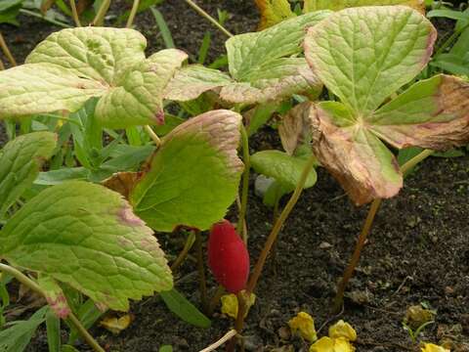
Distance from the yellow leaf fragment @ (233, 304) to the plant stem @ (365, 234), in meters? Looks like 0.133 m.
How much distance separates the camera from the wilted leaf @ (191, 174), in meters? It's 0.851 m away.
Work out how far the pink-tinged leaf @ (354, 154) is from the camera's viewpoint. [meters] Somewhere near 0.819 m.
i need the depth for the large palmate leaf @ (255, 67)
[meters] Roughly 0.904 m.
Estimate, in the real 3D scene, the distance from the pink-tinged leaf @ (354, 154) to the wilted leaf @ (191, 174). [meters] Roughly 0.116 m in a straight line.
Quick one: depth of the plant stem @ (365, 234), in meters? I'd estimate 1.015 m.
